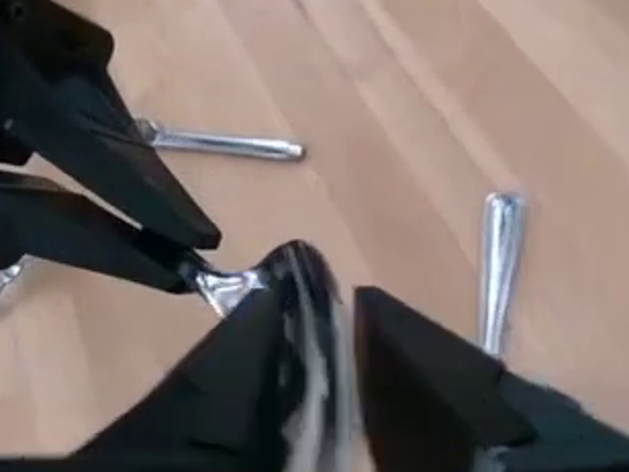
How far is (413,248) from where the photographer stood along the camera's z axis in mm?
374

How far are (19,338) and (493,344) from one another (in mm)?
309

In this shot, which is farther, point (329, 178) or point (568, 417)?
point (329, 178)

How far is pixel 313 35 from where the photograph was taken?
0.452 m

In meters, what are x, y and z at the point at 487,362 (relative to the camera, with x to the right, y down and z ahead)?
(0.020, 0.015, 0.081)

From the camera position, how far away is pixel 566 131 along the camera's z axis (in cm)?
36.9

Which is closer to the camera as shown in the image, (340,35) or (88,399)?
(88,399)

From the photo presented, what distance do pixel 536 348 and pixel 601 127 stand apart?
12.3 cm

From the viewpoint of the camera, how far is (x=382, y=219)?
1.266ft

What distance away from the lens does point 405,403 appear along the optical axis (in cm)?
8.4

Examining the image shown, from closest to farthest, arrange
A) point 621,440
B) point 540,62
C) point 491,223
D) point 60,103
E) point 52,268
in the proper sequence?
point 621,440 → point 60,103 → point 491,223 → point 540,62 → point 52,268

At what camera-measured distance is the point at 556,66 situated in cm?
38.4

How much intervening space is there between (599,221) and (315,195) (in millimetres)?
155

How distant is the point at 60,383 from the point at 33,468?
41.9 cm

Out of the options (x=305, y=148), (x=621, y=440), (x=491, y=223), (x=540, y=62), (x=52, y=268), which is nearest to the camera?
(x=621, y=440)

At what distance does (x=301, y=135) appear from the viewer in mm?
426

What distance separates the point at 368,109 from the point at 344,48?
0.053 meters

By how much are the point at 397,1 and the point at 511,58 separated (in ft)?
0.295

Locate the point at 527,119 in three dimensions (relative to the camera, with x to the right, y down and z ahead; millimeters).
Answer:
(118, -65, 379)

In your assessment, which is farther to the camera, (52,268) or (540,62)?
(52,268)

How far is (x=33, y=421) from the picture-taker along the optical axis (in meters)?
0.414

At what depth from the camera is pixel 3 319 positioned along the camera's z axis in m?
0.453

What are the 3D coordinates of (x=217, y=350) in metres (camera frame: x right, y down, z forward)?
(-0.012, 0.014, 0.080)
